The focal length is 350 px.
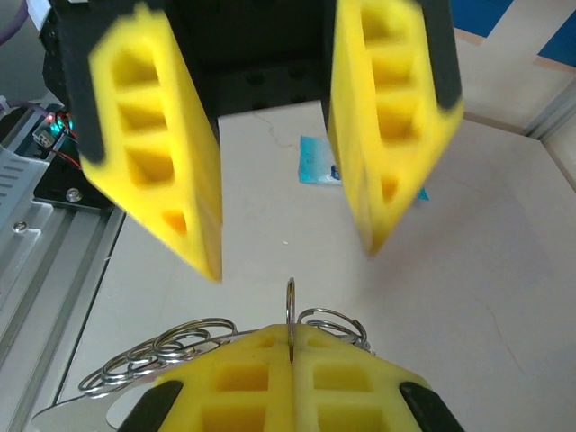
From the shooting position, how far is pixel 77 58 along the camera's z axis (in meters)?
0.084

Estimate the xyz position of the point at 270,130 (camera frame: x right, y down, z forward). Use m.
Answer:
(-0.022, -0.118, 0.490)

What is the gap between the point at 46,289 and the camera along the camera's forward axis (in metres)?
0.285

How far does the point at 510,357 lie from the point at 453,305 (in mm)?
75

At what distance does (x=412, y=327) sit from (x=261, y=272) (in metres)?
0.165

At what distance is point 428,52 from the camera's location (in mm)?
83

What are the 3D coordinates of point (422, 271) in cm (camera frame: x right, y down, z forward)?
(15.9, 6.4, 41.1)

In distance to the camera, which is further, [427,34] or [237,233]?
[237,233]

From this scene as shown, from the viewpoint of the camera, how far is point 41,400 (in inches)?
9.51

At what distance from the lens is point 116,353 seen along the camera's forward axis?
0.891ft

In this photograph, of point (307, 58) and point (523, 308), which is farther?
point (523, 308)

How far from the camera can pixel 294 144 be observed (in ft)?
1.598

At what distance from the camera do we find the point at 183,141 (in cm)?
8.2

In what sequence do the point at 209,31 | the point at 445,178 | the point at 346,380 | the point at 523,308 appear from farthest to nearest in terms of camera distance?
the point at 445,178 > the point at 523,308 > the point at 209,31 > the point at 346,380

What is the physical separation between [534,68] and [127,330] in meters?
0.790

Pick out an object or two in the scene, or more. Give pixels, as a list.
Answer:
- keyring (290, 301)

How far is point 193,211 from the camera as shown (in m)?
0.081

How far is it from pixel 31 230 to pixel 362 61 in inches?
13.25
